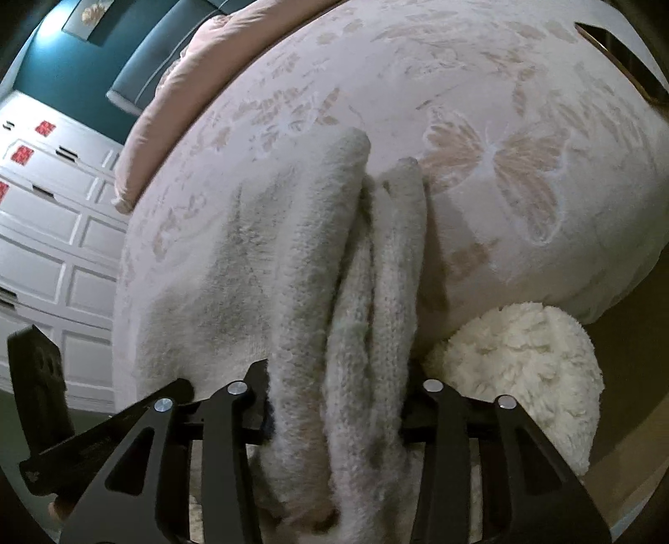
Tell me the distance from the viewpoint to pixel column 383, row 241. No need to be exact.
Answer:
Pixel column 383, row 241 sits about 10 centimeters away.
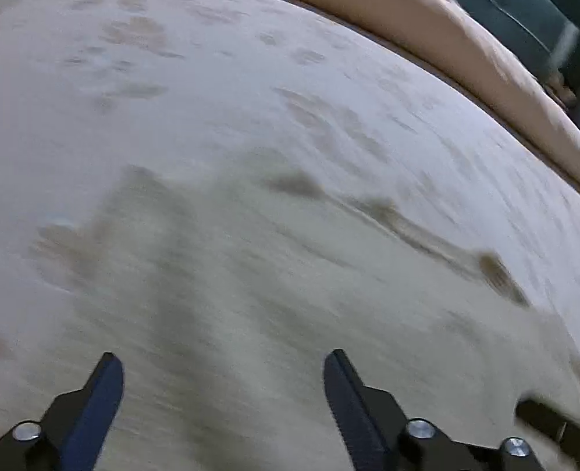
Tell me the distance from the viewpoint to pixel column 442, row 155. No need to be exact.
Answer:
Pixel column 442, row 155 sits about 47 centimeters away.
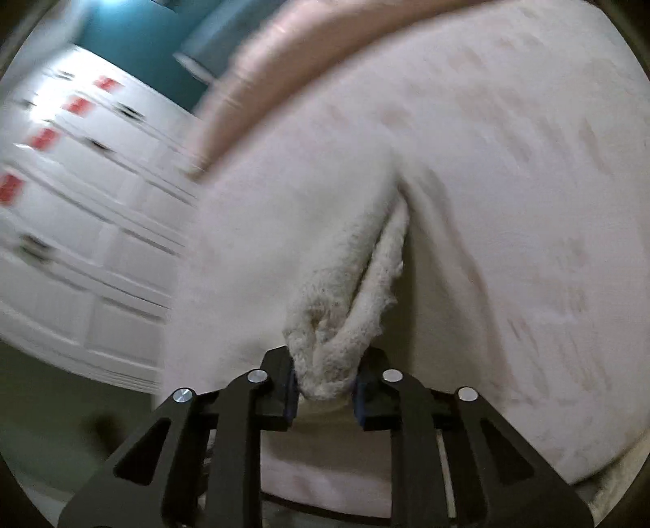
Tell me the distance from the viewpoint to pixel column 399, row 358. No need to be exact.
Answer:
Pixel column 399, row 358 sits about 18 centimeters away.
